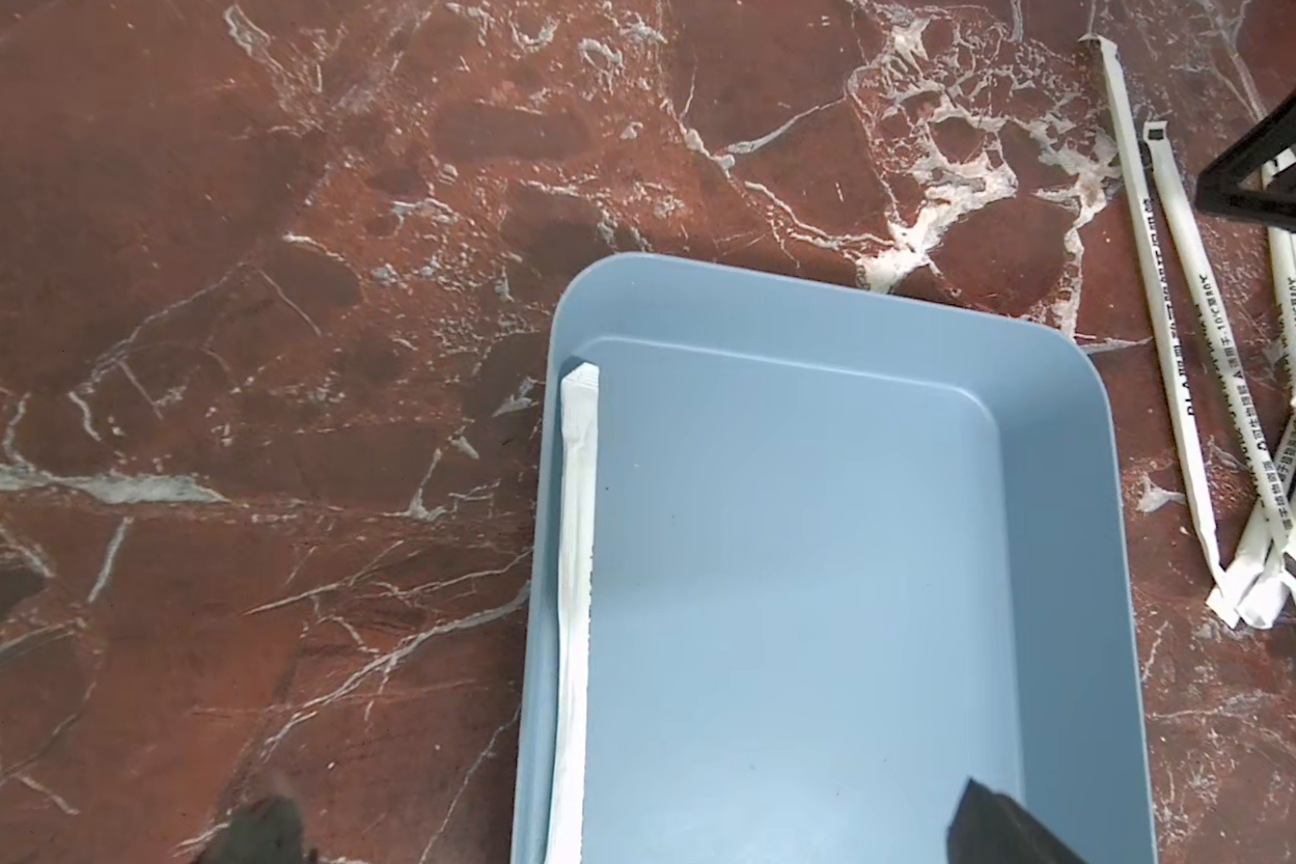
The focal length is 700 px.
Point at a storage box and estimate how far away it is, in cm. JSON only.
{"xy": [799, 567], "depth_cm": 22.9}
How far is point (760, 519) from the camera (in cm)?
22.9
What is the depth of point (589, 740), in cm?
19.9
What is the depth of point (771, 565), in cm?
22.7
